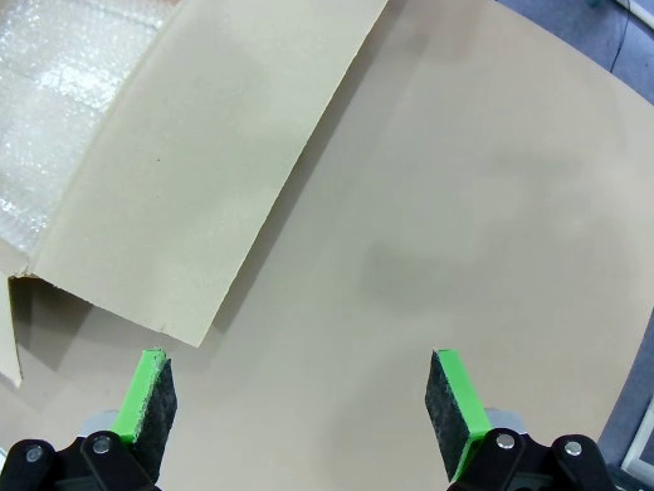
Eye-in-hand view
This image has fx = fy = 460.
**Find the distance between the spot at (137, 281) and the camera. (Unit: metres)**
0.277 metres

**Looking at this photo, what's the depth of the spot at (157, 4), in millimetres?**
356 millimetres

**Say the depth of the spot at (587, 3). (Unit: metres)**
1.352 metres

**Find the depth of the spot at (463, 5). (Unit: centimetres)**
37.5 centimetres

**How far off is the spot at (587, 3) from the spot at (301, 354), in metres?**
1.744 metres

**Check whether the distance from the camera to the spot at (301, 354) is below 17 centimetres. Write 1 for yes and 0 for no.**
0

